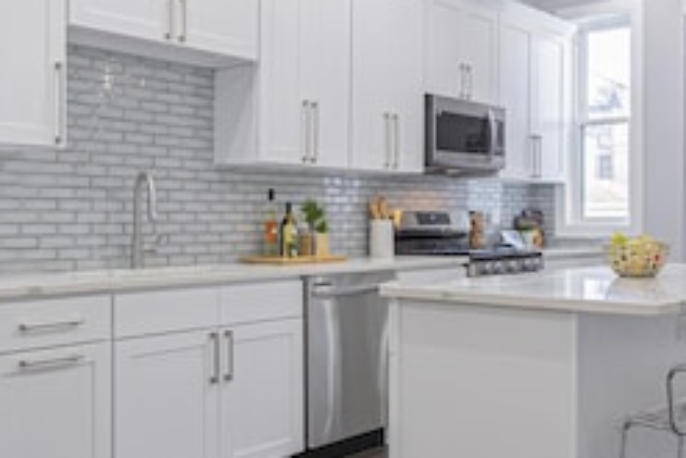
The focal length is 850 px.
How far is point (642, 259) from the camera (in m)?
2.930
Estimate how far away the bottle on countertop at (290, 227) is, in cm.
435.2
